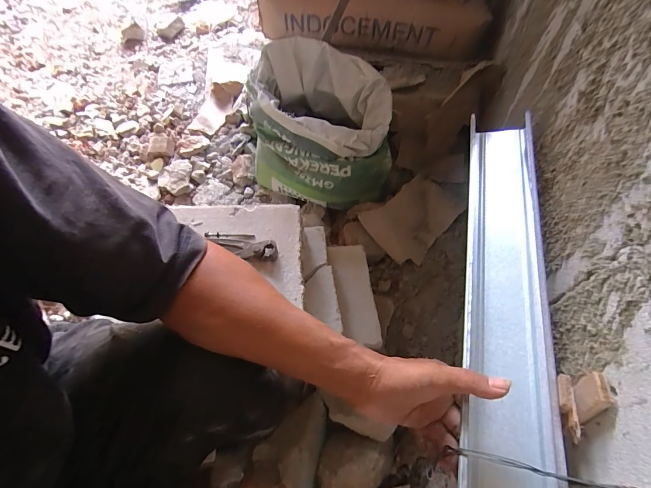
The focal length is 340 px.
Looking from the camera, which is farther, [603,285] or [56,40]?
[56,40]

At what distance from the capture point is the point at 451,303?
65.7 centimetres

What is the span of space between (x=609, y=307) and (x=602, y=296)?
13 mm

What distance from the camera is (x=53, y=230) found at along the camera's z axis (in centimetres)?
20.4

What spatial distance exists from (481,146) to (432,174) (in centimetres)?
30.2

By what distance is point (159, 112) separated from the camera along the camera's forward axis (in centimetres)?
98.2

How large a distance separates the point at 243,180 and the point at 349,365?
2.141ft

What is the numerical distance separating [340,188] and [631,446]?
55.2 centimetres

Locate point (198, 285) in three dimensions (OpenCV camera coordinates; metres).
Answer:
(-0.110, 0.036, 0.291)

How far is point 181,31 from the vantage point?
1.225 m

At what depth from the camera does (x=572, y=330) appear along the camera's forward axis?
305 millimetres

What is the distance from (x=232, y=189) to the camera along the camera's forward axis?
853mm

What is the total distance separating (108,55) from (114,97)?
30.0cm

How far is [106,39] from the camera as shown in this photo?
4.155 feet

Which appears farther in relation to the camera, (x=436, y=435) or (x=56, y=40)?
(x=56, y=40)

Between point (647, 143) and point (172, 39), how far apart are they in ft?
4.680

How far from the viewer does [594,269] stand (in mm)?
296

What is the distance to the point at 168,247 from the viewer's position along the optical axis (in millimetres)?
283

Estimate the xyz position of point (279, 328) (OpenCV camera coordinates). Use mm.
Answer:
(-41, 75, 298)

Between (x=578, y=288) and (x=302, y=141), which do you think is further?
(x=302, y=141)

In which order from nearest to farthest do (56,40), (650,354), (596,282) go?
(650,354) < (596,282) < (56,40)

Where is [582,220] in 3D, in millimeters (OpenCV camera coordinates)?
(251, -23, 328)

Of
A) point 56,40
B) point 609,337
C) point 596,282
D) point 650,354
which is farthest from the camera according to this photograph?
point 56,40
